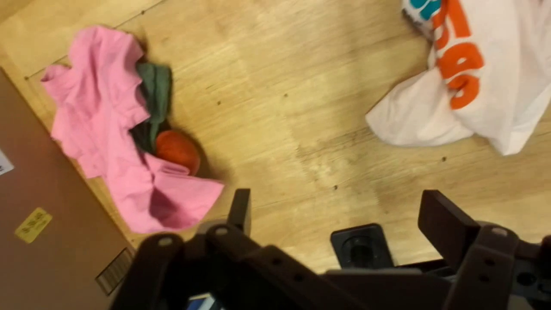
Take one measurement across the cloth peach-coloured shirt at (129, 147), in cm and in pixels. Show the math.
Real span ≈ 27.8 cm
Endpoints: (70, 48), (178, 229)
Span in pixels = √((178 - 70)² + (229 - 48)²) = 211 px
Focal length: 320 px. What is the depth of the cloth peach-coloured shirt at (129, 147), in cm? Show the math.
Distance from the camera = focal length · real span / span in pixels = 320 · 27.8 / 211 = 42.2 cm
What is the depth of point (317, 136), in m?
0.418
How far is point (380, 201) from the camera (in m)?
0.435
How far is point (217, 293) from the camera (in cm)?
11.5
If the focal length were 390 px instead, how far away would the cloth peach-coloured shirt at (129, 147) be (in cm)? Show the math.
Distance from the camera = focal length · real span / span in pixels = 390 · 27.8 / 211 = 51.4 cm
